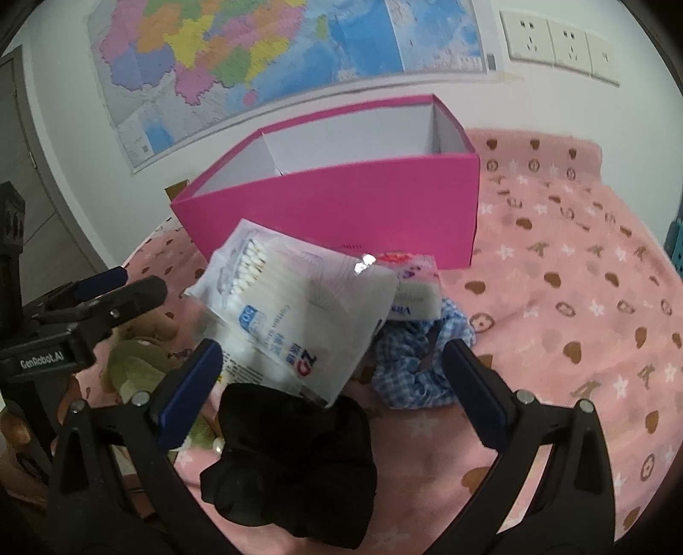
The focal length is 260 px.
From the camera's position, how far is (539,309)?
15.4 centimetres

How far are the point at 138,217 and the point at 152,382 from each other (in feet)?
2.873

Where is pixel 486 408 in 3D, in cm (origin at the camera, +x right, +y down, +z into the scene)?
(5.0, 4.5, 6.5)

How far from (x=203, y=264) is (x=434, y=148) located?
1.245 ft

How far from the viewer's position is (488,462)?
9.6 cm

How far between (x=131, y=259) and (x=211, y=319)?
351 mm

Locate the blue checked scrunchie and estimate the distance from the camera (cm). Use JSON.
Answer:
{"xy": [418, 362], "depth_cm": 14.8}

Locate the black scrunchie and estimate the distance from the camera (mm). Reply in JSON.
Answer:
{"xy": [295, 452], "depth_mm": 112}

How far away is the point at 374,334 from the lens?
13.2 centimetres

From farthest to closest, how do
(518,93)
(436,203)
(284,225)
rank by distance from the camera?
(518,93), (284,225), (436,203)

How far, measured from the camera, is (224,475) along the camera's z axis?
0.331 ft

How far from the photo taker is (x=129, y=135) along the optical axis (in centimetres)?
50.9

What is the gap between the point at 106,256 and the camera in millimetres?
1060

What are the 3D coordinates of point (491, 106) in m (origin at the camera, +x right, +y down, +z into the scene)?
(0.251, -0.252, 0.297)

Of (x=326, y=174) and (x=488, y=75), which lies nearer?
(x=326, y=174)

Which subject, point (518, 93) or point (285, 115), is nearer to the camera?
point (518, 93)

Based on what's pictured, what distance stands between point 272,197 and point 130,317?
13.9 centimetres

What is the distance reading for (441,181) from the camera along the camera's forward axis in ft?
0.526

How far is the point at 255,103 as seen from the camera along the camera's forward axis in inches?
15.86
